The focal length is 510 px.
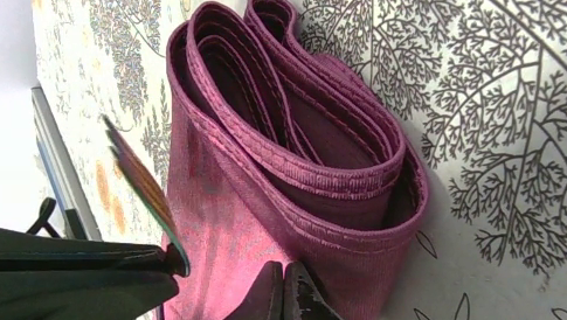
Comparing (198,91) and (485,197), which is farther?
(198,91)

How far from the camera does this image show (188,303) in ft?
0.681

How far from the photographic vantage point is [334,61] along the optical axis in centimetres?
12.8

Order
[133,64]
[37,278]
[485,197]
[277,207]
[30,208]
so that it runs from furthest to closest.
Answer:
[30,208] > [133,64] > [37,278] > [277,207] > [485,197]

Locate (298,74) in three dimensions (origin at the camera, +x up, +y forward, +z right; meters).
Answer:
(0.021, 0.130, 0.004)

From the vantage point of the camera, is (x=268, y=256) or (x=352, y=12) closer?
(x=352, y=12)

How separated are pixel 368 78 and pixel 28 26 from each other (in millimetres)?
569

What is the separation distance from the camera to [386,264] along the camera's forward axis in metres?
0.112

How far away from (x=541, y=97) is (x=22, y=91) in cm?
65.5

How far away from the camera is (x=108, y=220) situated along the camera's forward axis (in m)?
0.381

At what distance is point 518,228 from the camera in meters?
0.092

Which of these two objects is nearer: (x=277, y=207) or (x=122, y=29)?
(x=277, y=207)

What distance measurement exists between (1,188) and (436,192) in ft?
2.360

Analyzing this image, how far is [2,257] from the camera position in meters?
0.140

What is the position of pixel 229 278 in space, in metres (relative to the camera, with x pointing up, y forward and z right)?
(-0.042, 0.176, -0.019)

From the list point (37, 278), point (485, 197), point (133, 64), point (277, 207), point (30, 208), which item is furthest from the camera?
point (30, 208)

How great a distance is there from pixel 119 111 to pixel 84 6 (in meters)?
0.086

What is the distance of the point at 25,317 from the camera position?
14.2cm

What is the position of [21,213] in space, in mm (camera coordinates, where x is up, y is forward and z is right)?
(-78, 731, -382)

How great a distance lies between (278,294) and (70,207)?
0.452 meters

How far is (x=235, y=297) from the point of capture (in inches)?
6.95

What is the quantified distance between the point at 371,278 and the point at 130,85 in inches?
8.18

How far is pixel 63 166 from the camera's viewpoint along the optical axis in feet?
1.714
